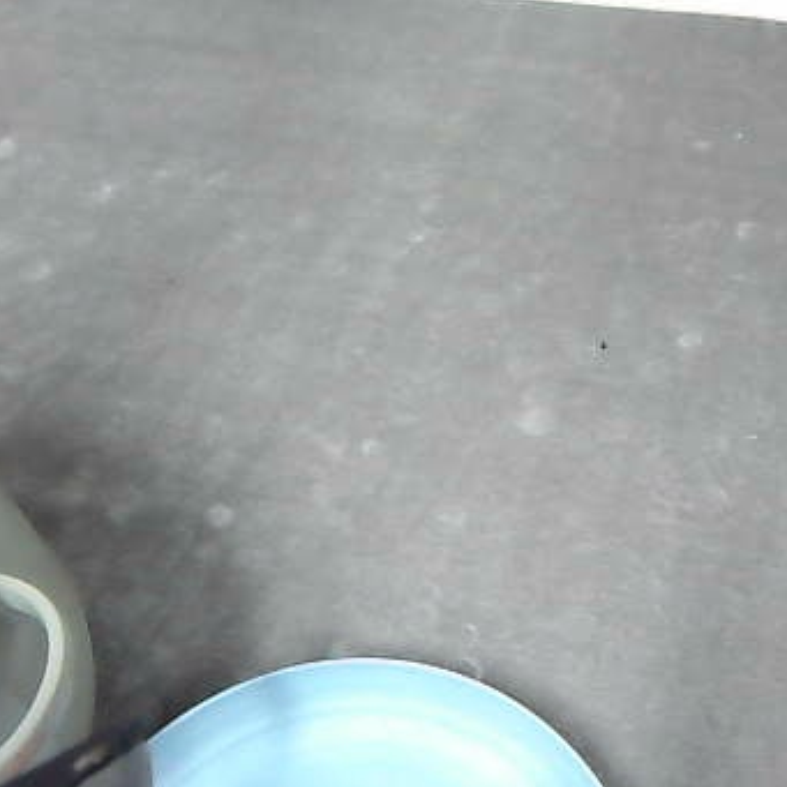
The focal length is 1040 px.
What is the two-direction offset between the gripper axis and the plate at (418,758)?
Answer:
left: 22 millimetres; down: 135 millimetres
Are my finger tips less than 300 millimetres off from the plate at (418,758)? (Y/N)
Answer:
Y
